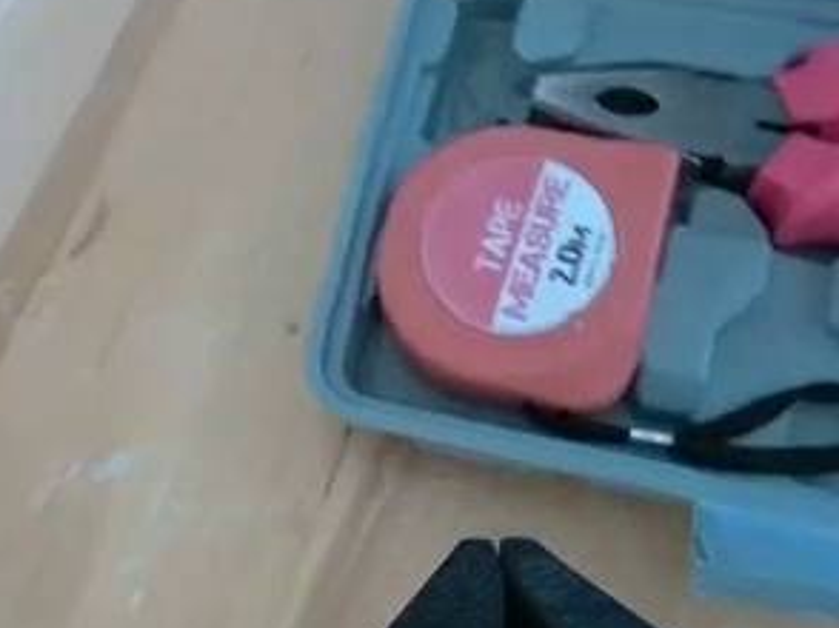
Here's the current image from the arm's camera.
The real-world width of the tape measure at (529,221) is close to 61mm.
